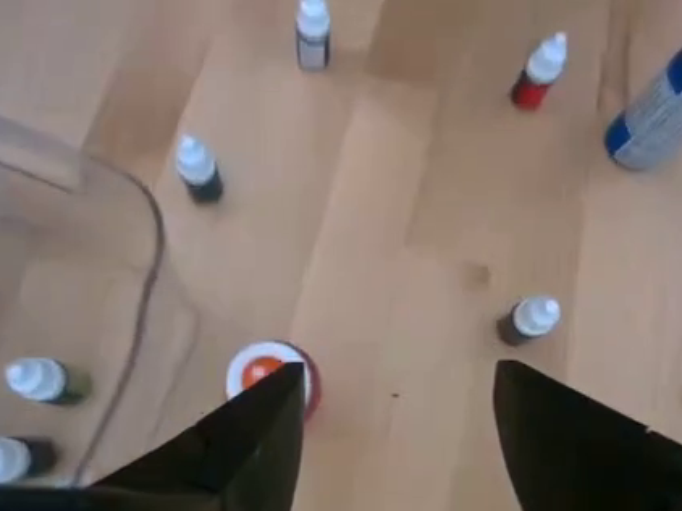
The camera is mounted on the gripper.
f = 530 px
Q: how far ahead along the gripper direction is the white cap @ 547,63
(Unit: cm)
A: Around 23.0 centimeters forward.
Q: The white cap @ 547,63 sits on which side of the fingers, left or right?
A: Right!
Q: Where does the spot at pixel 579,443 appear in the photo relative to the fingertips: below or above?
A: In the photo, the spot at pixel 579,443 is below the fingertips.
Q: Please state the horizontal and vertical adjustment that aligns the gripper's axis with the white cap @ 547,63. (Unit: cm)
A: It's 10.9 centimeters right and 8.0 centimeters up.
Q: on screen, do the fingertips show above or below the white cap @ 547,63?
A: The fingertips appear below the white cap @ 547,63 in the photo.
